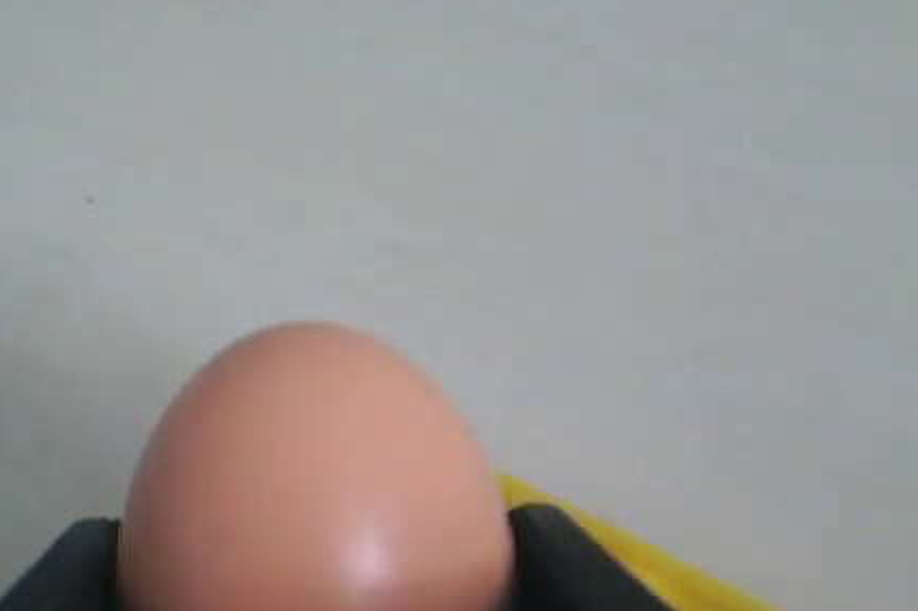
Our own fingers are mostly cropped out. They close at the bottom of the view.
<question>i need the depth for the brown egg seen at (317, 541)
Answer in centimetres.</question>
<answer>9.4 cm.</answer>
